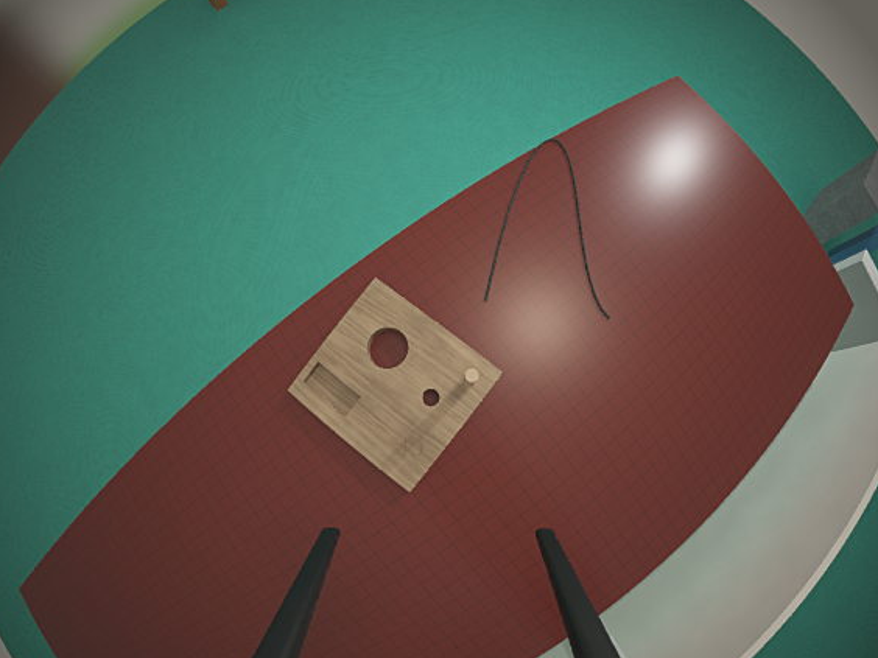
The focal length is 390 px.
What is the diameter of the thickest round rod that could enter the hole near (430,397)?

2.0cm

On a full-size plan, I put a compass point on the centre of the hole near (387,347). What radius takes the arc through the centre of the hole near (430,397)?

7.7cm

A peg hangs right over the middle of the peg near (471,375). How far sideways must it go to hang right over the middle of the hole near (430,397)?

4.7cm

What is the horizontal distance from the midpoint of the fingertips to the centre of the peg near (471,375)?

8.0cm

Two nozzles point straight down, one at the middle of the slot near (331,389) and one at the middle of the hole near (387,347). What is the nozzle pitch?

8.3cm

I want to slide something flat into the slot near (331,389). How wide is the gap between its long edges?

3.1cm

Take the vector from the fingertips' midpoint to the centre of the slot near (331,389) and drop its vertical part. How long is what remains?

15.4cm

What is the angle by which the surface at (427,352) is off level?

0°

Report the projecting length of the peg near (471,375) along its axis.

7.0cm

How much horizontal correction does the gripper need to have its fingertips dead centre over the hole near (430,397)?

6.2cm

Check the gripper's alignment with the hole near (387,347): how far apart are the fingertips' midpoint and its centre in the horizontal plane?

13.6cm

